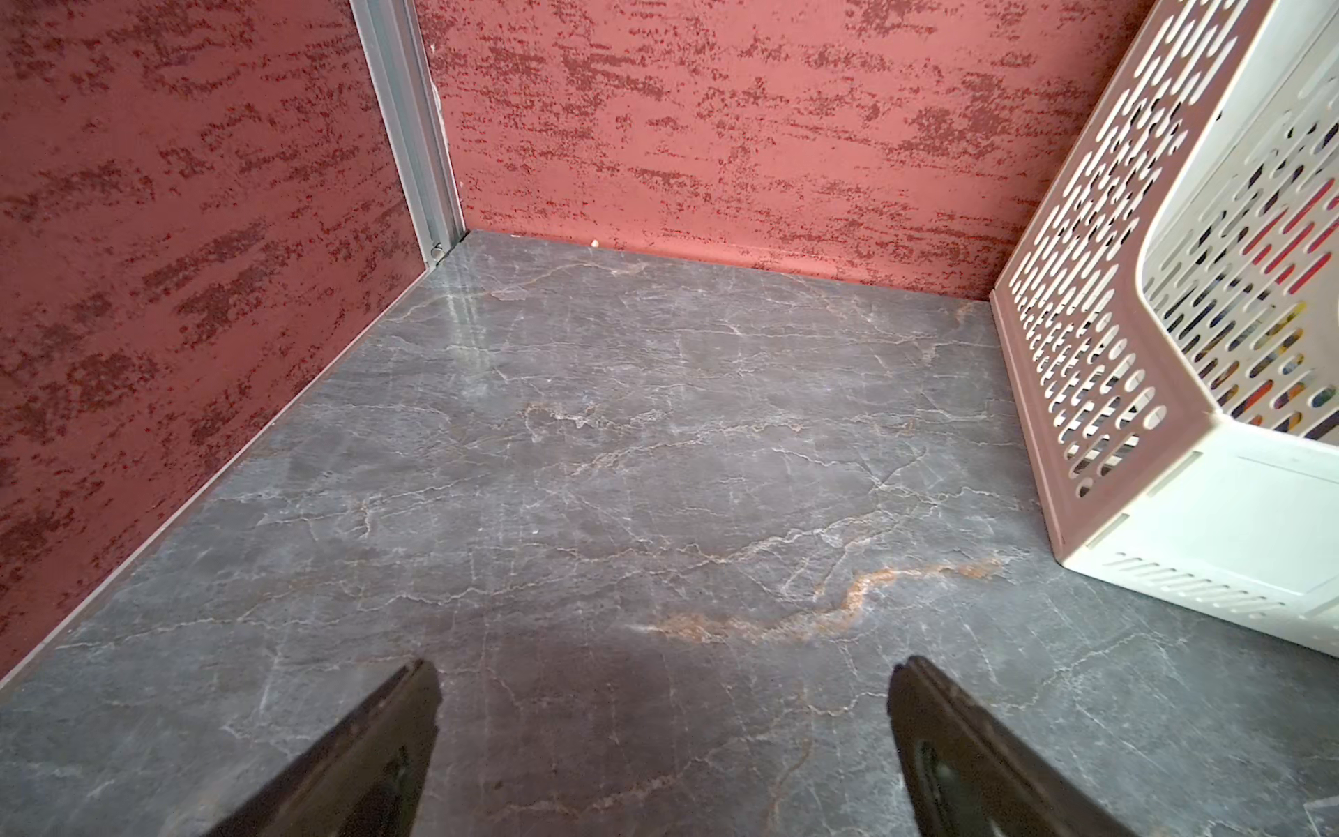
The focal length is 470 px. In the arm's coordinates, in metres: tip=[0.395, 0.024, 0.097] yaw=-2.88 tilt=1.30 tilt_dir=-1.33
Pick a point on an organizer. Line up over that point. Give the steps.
Organizer: at (1123, 390)
Where the gripper would land: (646, 791)
Offset right in the image ≈ 0.210 m
Offset up in the image ≈ 0.127 m
Image right, in the arm's axes = (cos(yaw), sin(yaw)) = (cos(-2.88), sin(-2.88)) = (-0.966, -0.259)
Image up, in the arm's axes = (-sin(yaw), cos(yaw)) = (0.259, -0.966)
Move = offset right · image right + offset up · image up = 0.210 · (-0.966, -0.259) + 0.127 · (0.259, -0.966) = (-0.170, -0.177) m
Goal = tip + move = (0.395, 0.024) + (-0.170, -0.177) = (0.225, -0.153) m
Distance to move = √((-0.170)² + (-0.177)²) = 0.245 m
Lined up before moving (within 0.02 m)? 0.245 ≥ 0.02, so no
